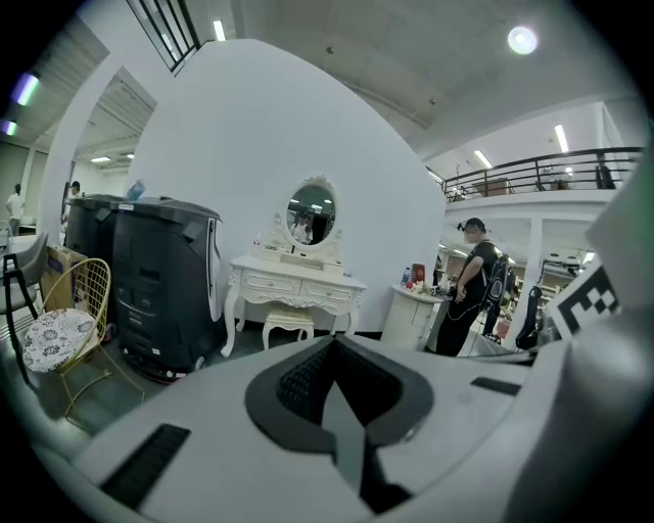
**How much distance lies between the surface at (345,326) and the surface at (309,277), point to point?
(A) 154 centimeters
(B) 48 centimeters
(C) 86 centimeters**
C

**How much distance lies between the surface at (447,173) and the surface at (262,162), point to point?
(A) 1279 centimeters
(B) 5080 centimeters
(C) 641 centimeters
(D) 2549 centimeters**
C

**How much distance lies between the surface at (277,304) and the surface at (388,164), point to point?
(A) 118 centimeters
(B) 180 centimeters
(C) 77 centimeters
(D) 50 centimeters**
B

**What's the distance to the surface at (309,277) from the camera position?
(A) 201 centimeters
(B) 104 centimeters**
B

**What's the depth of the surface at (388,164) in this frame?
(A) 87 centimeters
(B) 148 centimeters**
B

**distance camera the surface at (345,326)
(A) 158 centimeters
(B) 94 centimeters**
A

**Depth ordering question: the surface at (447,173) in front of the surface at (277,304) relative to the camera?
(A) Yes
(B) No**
B

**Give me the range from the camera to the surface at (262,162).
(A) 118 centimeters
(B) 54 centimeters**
A

